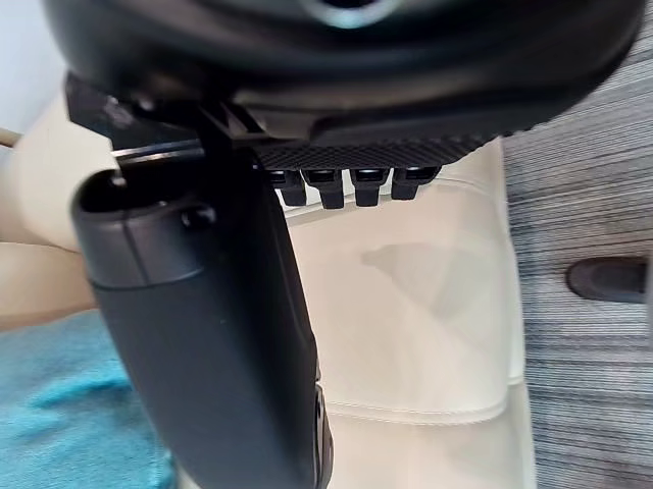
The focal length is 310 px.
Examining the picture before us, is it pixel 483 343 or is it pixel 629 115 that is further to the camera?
pixel 629 115

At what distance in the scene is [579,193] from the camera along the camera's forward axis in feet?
1.68

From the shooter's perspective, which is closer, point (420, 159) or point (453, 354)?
point (420, 159)

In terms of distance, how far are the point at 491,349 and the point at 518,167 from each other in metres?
0.46

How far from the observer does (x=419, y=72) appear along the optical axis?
0.04m

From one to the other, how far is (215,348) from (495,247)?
255 millimetres

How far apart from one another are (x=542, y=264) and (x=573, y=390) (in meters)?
0.21

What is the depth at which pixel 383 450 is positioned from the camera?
0.25 meters

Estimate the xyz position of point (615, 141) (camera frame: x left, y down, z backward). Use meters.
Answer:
(-0.459, -0.177, -0.494)

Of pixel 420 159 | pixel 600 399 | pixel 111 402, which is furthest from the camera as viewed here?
pixel 600 399

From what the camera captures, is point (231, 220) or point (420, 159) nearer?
point (231, 220)

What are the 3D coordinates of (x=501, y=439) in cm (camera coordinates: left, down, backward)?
(-13.2, 15.0, -24.1)

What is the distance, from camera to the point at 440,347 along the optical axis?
0.24 metres

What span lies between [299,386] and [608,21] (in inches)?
3.30

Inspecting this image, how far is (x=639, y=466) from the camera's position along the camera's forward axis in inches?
17.49

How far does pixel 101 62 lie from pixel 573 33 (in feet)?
0.22

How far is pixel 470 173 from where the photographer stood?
25.7cm

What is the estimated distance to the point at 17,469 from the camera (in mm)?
259

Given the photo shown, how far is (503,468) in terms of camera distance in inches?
9.38

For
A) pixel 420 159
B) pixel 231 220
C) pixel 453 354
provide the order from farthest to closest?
1. pixel 453 354
2. pixel 420 159
3. pixel 231 220

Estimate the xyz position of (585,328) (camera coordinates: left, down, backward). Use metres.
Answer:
(-0.405, 0.127, -0.493)

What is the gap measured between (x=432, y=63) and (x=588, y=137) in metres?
0.65

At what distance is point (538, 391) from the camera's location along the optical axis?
0.52 metres
